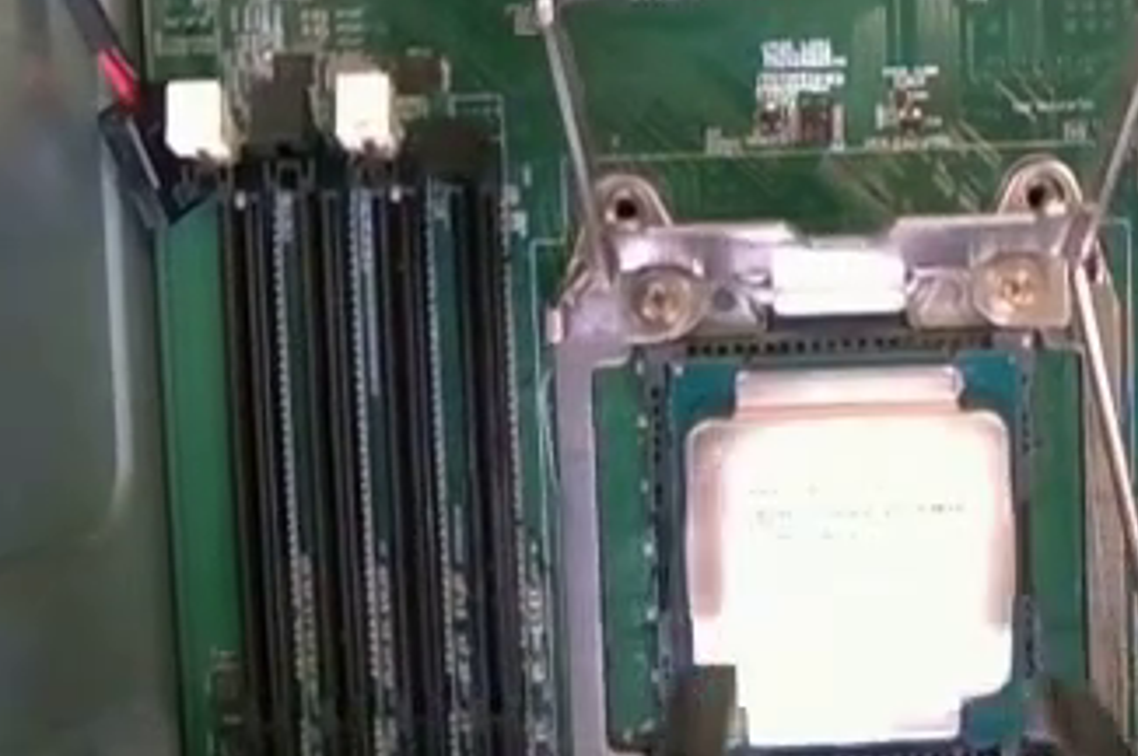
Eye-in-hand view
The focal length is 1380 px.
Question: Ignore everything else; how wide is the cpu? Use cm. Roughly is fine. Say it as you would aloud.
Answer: four centimetres

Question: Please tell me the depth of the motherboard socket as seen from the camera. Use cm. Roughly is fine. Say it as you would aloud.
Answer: nineteen centimetres

